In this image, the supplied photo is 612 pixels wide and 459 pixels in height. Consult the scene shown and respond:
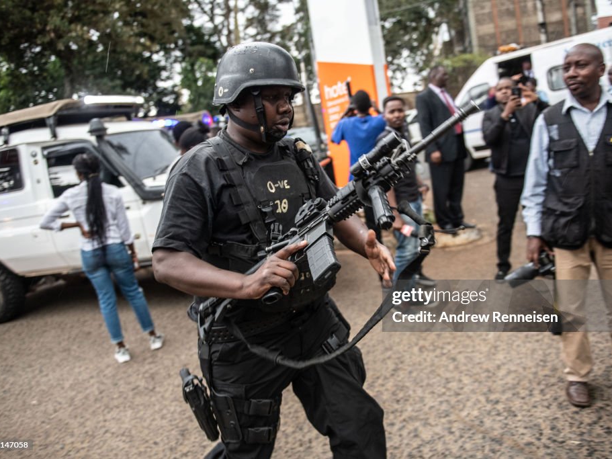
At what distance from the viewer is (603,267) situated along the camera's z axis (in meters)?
2.85

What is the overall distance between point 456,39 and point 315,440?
98.0 ft

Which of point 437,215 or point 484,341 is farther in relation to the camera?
point 437,215

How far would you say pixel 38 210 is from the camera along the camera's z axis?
18.2ft

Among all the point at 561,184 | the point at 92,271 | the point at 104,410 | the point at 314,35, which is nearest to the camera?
the point at 561,184

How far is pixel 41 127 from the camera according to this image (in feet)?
17.5

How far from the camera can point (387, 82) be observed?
7187 mm

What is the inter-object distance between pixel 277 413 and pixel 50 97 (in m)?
4.23

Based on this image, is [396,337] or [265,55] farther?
[396,337]

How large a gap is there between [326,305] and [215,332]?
0.54 metres

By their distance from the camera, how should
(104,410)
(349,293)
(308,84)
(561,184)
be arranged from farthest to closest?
(308,84)
(349,293)
(104,410)
(561,184)

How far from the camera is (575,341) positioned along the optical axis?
114 inches

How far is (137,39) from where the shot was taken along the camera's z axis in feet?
21.3

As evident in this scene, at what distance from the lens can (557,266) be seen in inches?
117

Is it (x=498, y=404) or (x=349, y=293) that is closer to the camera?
(x=498, y=404)

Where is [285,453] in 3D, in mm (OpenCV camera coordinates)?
(-119, 1330, 2985)

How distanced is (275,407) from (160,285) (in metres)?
4.90

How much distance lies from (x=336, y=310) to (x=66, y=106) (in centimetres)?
390

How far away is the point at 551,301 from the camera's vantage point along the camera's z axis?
9.65ft

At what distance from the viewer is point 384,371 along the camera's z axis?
3.70m

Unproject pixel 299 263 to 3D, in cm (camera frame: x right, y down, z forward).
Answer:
(-2, 14, 204)

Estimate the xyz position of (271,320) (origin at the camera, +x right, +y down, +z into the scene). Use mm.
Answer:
(-148, 385, 2134)

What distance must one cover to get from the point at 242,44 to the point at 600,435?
2670 mm
